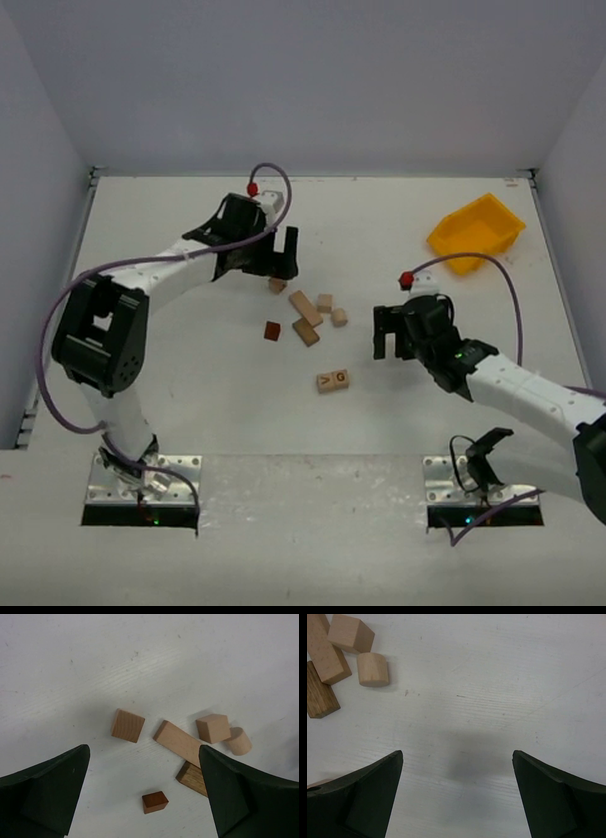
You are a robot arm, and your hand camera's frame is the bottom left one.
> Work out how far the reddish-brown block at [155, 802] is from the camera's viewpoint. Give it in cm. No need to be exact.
23 cm
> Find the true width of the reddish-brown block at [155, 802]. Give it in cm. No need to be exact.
2 cm
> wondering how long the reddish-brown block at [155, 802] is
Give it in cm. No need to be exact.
3 cm
